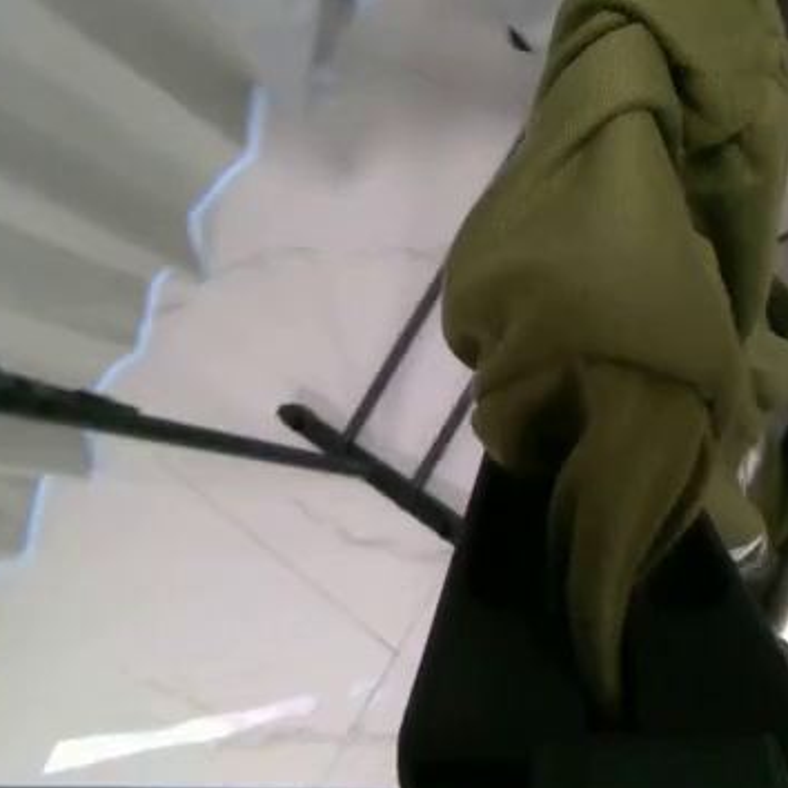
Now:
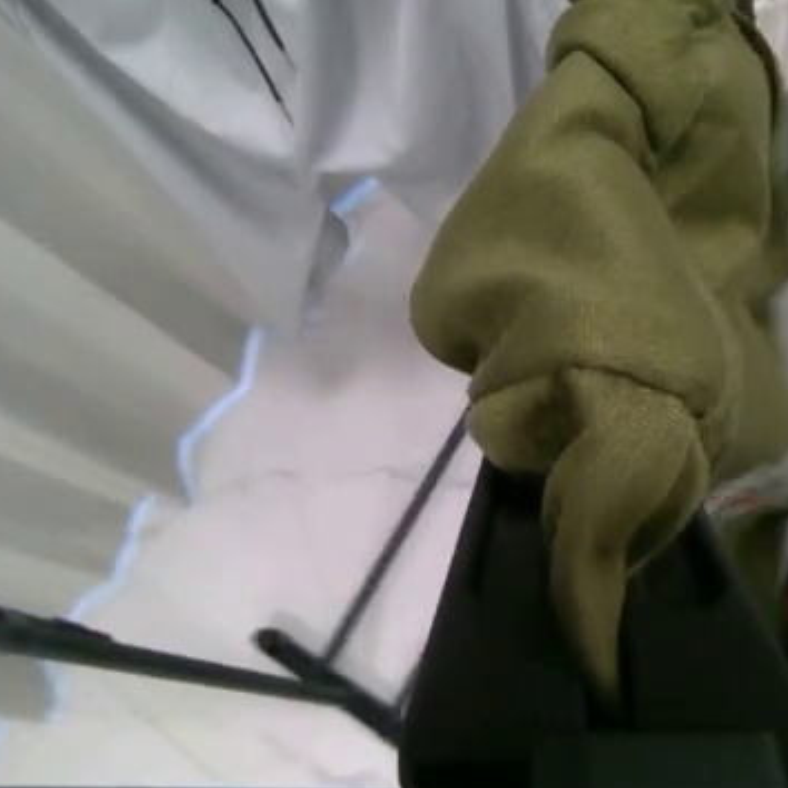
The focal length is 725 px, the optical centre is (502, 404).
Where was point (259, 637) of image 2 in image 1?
[284, 412]
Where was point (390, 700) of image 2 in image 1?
[409, 474]
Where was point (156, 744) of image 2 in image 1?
[194, 503]
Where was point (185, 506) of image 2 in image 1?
[200, 281]
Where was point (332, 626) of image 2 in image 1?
[355, 403]
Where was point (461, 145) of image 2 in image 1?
out of view
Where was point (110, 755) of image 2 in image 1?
[152, 511]
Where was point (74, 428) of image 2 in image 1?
[80, 198]
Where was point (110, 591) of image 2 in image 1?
[133, 361]
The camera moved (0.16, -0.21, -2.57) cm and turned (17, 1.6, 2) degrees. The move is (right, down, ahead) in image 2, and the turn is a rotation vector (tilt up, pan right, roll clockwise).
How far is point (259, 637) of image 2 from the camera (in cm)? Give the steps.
In image 1: (284, 412)
Lens distortion: small
Without the rotation = (284, 412) rotated by (-17, -1.6, -2) degrees = (254, 644)
Shift in y = 644 - 637 = 7 px, too small to triangulate
Depth by eye: about 111.0 cm
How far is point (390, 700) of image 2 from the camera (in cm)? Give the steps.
In image 1: (409, 474)
Lens distortion: small
Without the rotation = (409, 474) rotated by (-17, -1.6, -2) degrees = (387, 709)
Shift in y = 709 - 700 = 9 px, too small to triangulate
Depth by eye: about 102.4 cm
